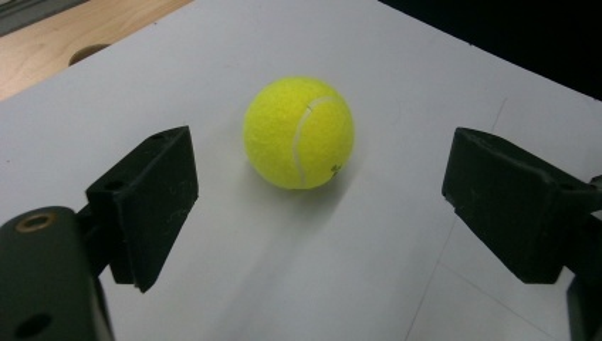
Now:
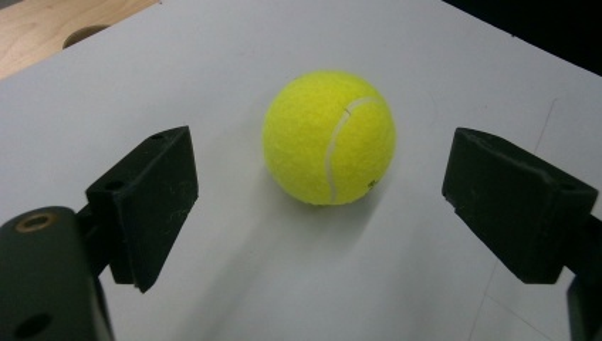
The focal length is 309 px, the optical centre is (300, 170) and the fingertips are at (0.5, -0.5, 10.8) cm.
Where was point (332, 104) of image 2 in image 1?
[297, 102]
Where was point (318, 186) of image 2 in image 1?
[288, 170]
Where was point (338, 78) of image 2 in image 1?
[302, 82]
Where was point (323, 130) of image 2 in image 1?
[290, 124]
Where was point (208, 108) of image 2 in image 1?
[199, 113]
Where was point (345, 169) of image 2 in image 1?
[309, 155]
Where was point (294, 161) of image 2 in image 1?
[268, 149]
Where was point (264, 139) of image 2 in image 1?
[244, 135]
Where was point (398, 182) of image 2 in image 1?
[365, 171]
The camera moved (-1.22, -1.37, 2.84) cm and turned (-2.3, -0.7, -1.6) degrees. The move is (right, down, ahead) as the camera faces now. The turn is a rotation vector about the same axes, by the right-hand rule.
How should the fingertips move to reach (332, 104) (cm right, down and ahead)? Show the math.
Same point in image 1: (297, 102)
Lens distortion: small
Without the rotation = (297, 102) rotated by (2.3, 0.7, 1.6) degrees = (303, 89)
Shift in x = 303 - 332 = -29 px
Pixels from centre = 303 - 300 = 3 px
Depth = (focal length * move right - pixels from centre * move ahead) / shift = (309 * (-1.22) - 3 * 2.84) / (-29) = (-376.98 - 8.52) / (-29) = -385.5 / (-29) = 13.3 cm
Right of the camera = (x - centre x) * depth / focal length = (332 - 300) * 13.3 / 309 = 1.4 cm
Down from the camera = (y - centre y) * depth / focal length = (104 - 170) * 13.3 / 309 = -2.8 cm
From the fingertips = (right, down, depth) - fingertips = (1.4, -2.8, 13.3) - (0.5, -0.5, 10.8) = (0.9, -2.3, 2.5) cm
Between the fingers? no
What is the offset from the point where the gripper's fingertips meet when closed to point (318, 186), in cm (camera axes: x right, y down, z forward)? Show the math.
Same point in image 1: (288, 170)
Lens distortion: small
Without the rotation = (288, 170) rotated by (2.3, 0.7, 1.6) degrees = (292, 157)
Shift in y = 157 - 186 = -29 px
Pixels from centre = 157 - 170 = -13 px
Depth = (focal length * move down - pixels from centre * move ahead) / shift = (309 * (-1.37) - (-13) * 2.84) / (-29) = (-423.33 - (-36.92)) / (-29) = -386.41 / (-29) = 13.3 cm
Right of the camera = (x - centre x) * depth / focal length = (318 - 300) * 13.3 / 309 = 0.8 cm
Down from the camera = (y - centre y) * depth / focal length = (186 - 170) * 13.3 / 309 = 0.7 cm
From the fingertips = (right, down, depth) - fingertips = (0.8, 0.7, 13.3) - (0.5, -0.5, 10.8) = (0.3, 1.2, 2.5) cm
Between the fingers? no
